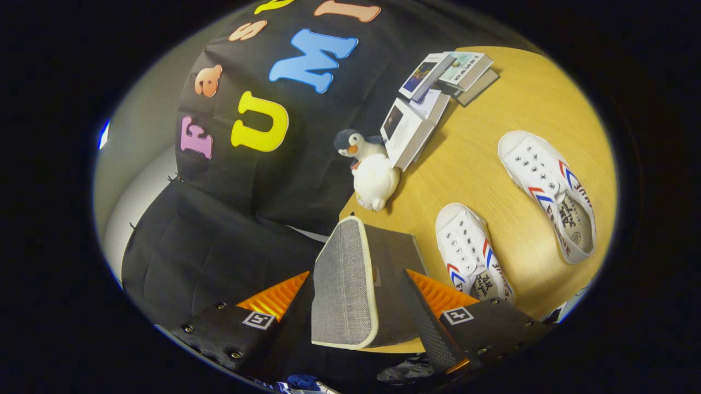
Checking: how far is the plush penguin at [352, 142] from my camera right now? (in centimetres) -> 55.2 cm
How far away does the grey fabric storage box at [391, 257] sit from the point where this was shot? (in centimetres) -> 29.7 cm
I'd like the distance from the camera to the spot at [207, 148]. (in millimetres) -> 750 mm
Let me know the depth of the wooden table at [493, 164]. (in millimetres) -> 249 mm
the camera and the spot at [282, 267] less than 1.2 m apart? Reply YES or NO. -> YES
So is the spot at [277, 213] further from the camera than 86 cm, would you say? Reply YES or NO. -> YES
